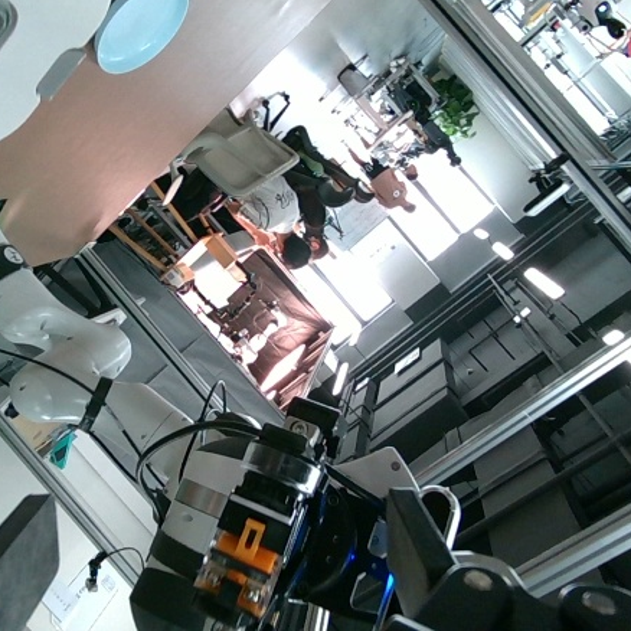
- Is the switch seen at (x=252, y=562) on the gripper's line, within 2 cm? Yes or no?
- no
